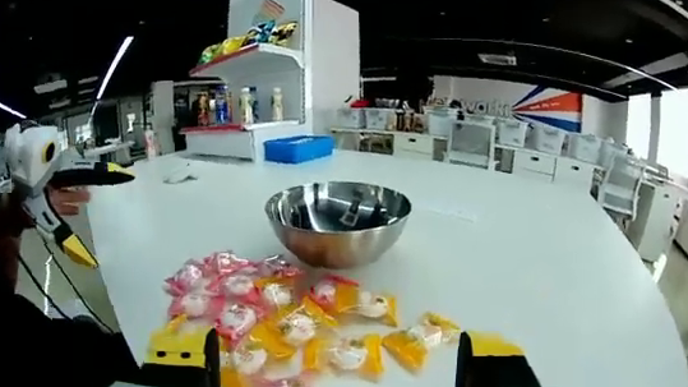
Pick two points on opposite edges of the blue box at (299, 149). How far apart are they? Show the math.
True size ≈ 31.0 cm
Opposite edges: (264, 149), (332, 149)
Size in the image = 332 − 264 = 68 px
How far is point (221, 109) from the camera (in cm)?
123.6
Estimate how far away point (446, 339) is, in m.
0.230
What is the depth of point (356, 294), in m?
0.284
